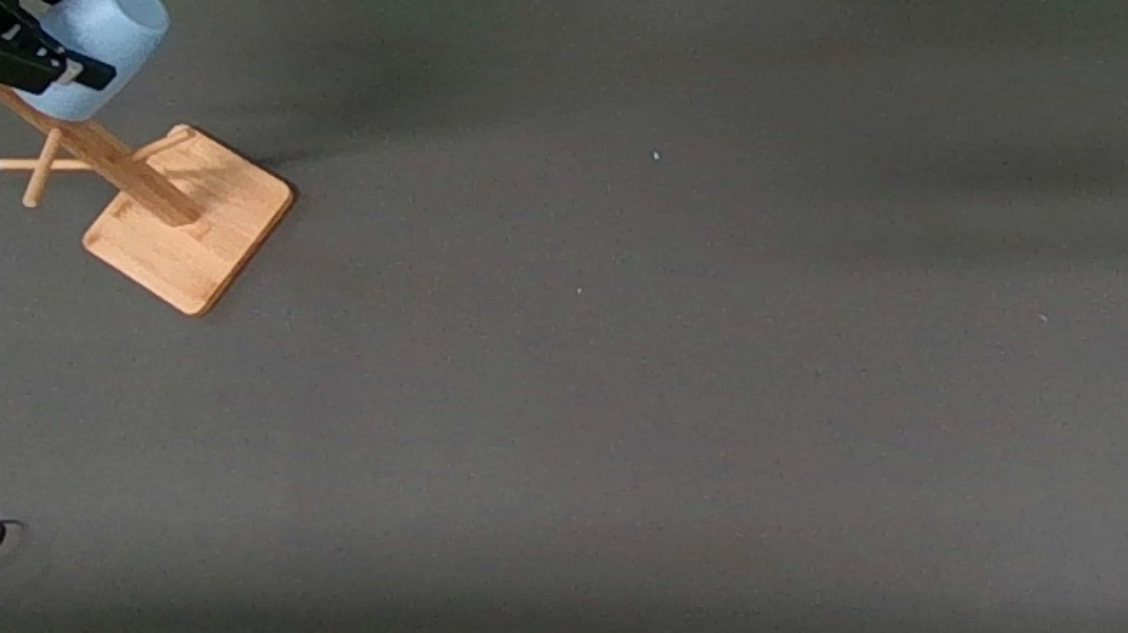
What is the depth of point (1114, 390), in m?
1.044
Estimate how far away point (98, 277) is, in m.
1.132
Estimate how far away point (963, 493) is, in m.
1.023
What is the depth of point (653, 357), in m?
1.080
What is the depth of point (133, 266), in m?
1.120
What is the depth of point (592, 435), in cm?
105.6
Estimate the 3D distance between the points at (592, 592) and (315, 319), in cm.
38.0
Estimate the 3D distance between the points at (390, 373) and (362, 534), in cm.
15.1
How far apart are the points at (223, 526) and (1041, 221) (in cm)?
81.9
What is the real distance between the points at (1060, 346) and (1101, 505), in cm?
14.8
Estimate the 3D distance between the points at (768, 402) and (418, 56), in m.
0.524
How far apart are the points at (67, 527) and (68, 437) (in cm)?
8.6
